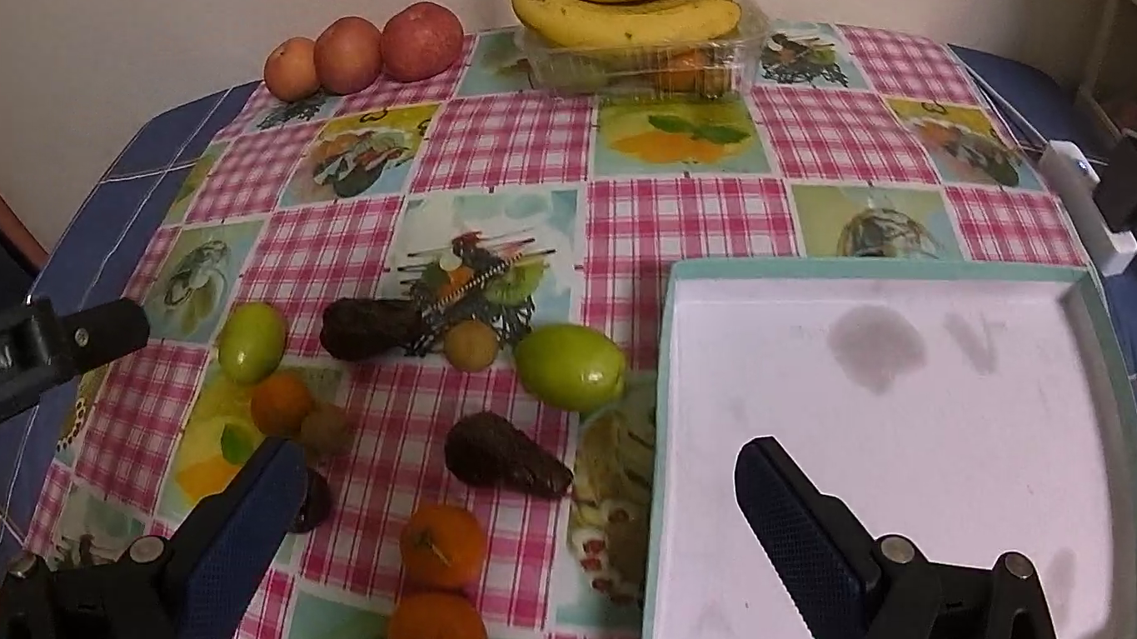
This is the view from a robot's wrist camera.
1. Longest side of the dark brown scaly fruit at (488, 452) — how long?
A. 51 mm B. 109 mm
A
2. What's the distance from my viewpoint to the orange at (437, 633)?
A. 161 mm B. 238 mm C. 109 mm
A
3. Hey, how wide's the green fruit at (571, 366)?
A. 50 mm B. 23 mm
A
